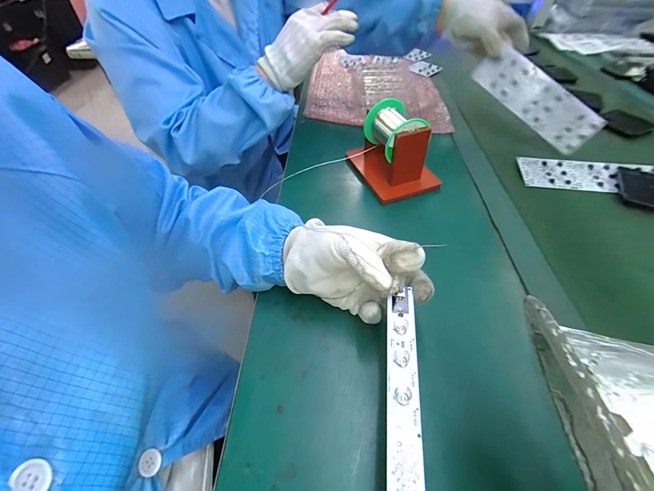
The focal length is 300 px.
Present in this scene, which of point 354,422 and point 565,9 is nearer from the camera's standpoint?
point 354,422

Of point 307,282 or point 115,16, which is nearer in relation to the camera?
point 307,282

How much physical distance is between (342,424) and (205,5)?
66.2 centimetres

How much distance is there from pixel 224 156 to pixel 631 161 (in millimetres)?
663

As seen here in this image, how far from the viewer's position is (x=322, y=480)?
226 millimetres

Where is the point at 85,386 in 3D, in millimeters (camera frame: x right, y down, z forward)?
(-151, 88, 186)

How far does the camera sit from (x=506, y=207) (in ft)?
1.342

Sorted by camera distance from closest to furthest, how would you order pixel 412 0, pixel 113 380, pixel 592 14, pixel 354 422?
pixel 113 380, pixel 354 422, pixel 412 0, pixel 592 14

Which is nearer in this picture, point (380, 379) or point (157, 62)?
point (380, 379)

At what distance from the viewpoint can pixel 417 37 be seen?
0.555 meters

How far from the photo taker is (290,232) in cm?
31.7

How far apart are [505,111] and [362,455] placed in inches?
23.21

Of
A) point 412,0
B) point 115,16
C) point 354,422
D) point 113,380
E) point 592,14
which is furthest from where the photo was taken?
point 592,14

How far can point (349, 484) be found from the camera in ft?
0.729

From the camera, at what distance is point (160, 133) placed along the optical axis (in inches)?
18.58

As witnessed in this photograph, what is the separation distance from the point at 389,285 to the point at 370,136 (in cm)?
29.7

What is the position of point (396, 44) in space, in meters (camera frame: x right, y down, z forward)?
(0.141, -0.406, 0.602)

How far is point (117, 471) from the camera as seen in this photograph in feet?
0.624

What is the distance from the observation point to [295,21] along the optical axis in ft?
1.501

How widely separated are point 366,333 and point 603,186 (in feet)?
1.485

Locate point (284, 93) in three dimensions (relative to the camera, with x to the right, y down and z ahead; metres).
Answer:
(-0.071, -0.252, 0.493)

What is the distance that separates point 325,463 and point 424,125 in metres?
0.388

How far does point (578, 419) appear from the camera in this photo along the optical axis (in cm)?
19.1
